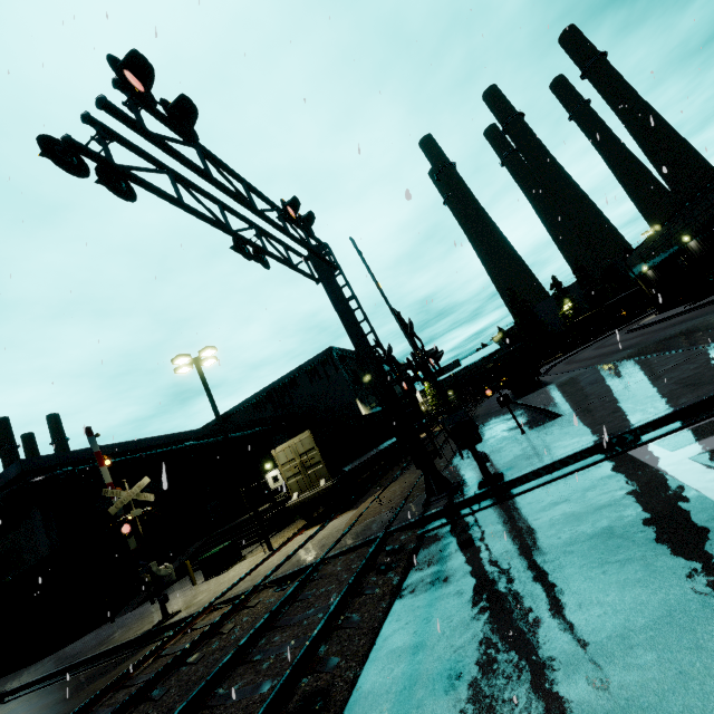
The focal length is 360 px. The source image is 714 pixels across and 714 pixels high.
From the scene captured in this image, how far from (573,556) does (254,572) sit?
1176 centimetres

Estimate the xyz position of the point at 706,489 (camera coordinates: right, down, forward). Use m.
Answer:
(4.68, 1.77, 4.78)

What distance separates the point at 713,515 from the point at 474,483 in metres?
5.94

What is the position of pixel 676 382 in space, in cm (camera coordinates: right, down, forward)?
(862, 68, 963)

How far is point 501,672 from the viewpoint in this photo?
353cm

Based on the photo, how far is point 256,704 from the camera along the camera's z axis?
4.96 metres

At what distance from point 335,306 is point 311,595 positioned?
27.2ft

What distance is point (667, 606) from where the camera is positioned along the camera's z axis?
130 inches

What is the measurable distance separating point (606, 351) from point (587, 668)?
36846 millimetres

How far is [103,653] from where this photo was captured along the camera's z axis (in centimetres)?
1284

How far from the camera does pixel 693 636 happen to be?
2.92 m

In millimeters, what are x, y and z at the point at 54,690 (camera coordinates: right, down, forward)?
(-10301, 11325, 12141)

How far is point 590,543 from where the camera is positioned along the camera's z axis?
16.0 feet

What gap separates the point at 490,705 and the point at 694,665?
1.66 m

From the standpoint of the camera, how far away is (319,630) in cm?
566

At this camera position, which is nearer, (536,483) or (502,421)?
(536,483)

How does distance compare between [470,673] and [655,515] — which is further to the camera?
[655,515]

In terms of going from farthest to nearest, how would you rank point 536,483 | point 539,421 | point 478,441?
point 539,421, point 478,441, point 536,483

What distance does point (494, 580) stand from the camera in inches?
204

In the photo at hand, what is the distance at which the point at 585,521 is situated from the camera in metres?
5.53

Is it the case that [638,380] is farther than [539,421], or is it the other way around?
[539,421]

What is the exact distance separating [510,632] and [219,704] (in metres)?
4.61

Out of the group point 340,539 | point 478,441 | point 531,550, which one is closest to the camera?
point 531,550
